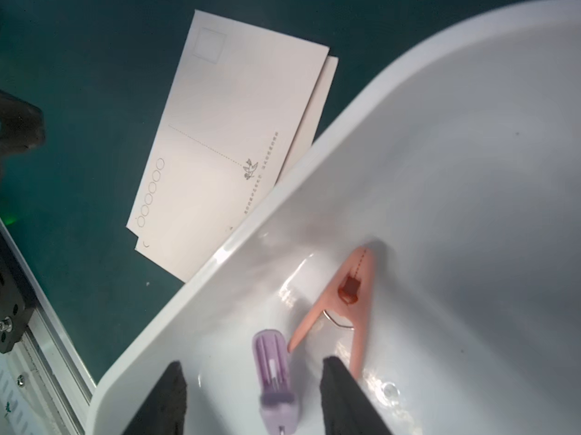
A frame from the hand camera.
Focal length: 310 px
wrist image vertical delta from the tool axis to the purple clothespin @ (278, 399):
5.2 centimeters down.
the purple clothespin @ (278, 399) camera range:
14.5 centimeters.
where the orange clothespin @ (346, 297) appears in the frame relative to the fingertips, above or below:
Above.
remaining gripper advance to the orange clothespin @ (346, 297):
4.5 centimeters.
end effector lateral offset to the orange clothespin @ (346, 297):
4.3 centimeters right.
